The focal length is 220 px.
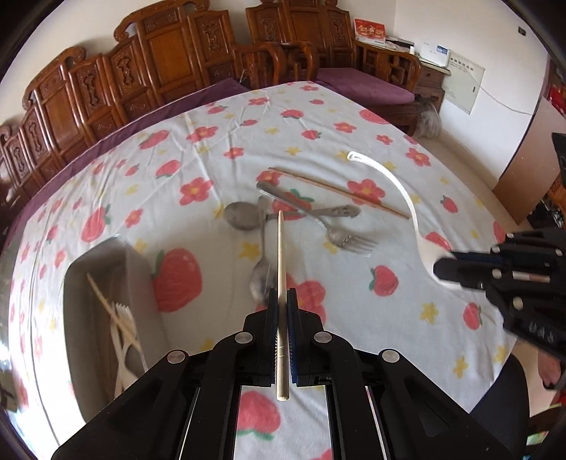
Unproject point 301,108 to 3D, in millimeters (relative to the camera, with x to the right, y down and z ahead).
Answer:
(44, -303, 431)

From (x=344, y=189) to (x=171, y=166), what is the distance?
293mm

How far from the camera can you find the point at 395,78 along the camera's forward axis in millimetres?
864

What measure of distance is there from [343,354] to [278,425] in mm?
145

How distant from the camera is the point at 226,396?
5.0cm

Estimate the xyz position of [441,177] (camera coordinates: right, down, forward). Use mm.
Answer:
(281, -112, 298)

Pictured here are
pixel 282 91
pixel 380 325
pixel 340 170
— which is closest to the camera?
pixel 380 325

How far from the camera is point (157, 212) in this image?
0.279m

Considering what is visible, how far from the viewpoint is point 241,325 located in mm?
196

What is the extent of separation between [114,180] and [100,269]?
234 millimetres

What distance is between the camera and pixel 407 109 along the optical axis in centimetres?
83.9

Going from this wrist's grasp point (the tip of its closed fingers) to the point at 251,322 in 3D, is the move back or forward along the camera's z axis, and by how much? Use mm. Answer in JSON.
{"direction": "back", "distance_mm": 36}

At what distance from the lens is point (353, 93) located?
0.705m

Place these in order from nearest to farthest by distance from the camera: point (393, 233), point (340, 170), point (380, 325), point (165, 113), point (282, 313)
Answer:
point (282, 313) < point (380, 325) < point (393, 233) < point (340, 170) < point (165, 113)

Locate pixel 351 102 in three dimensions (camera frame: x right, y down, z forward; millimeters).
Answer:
(177, -353, 456)

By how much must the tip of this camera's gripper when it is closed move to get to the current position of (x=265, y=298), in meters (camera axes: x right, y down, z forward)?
(-0.016, 0.022, 0.078)

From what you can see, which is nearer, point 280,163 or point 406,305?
point 406,305

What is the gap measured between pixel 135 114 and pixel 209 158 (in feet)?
3.168

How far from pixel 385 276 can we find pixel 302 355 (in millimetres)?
175

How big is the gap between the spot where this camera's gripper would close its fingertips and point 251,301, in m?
0.087

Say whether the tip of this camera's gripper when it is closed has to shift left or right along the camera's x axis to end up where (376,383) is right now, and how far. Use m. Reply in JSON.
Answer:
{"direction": "right", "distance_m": 0.034}

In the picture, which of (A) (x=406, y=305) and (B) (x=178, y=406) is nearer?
(B) (x=178, y=406)

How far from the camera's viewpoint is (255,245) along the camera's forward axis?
0.242 m

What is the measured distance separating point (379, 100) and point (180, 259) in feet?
3.174

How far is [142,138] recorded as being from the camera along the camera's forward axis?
42.2 cm

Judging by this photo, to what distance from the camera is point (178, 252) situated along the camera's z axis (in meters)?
0.241

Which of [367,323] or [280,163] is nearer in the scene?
[367,323]
